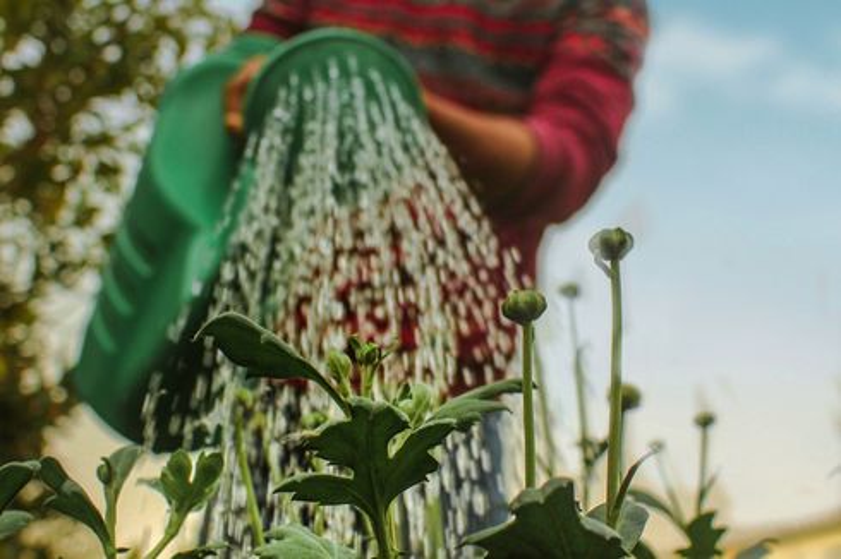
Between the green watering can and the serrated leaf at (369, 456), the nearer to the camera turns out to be the serrated leaf.
